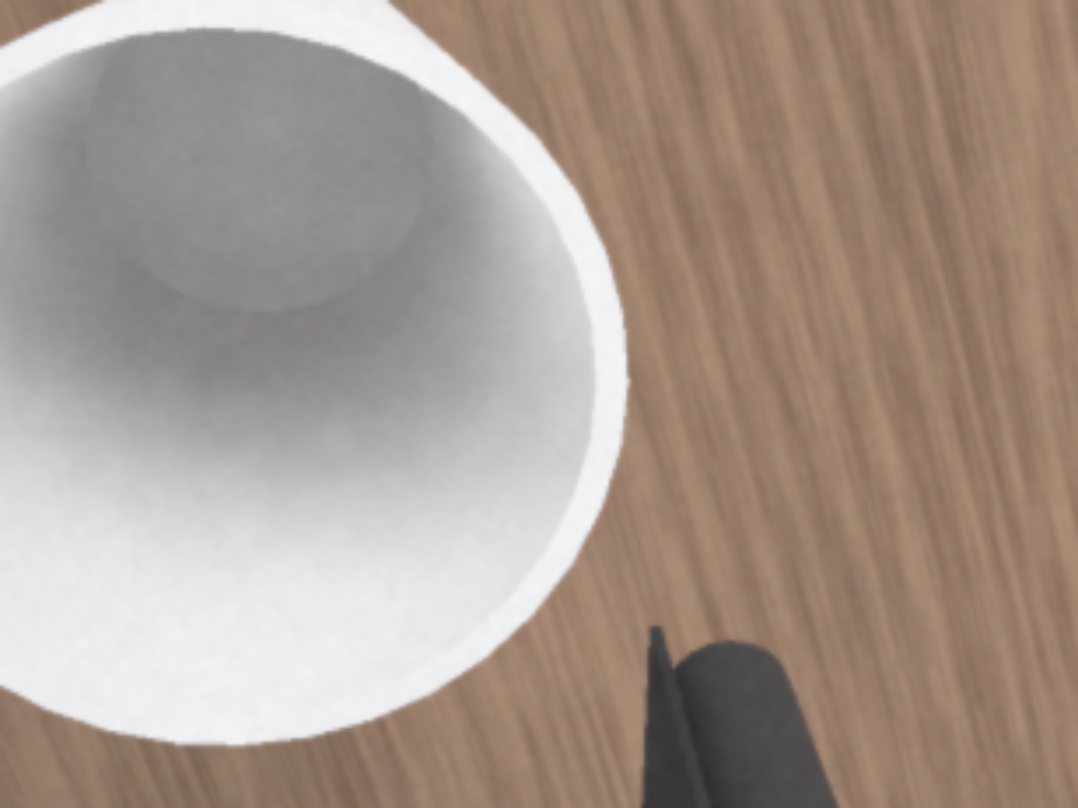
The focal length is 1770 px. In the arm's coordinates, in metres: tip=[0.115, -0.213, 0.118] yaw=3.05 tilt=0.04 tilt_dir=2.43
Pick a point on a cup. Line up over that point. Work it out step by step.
Cup: pixel (218, 362)
Going straight down, the gripper lands at: (294, 89)
Error right in the picture ≈ -0.010 m
Error up in the picture ≈ -0.035 m
Picture right, in the arm's axes = (cos(yaw), sin(yaw)) = (cos(3.05), sin(3.05)) = (-0.996, 0.091)
Picture up, in the arm's axes = (-sin(yaw), cos(yaw)) = (-0.091, -0.996)
Move = error right × picture right + error up × picture up = -0.010 × (-0.996, 0.091) + (-0.035) × (-0.091, -0.996) = (0.013, 0.034) m
New position = tip + move = (0.115, -0.213) + (0.013, 0.034) = (0.128, -0.179) m
Length of the move = √(0.013² + 0.034²) = 0.036 m
Lined up before the move (within 0.02 m)? 0.036 ≥ 0.02, so no
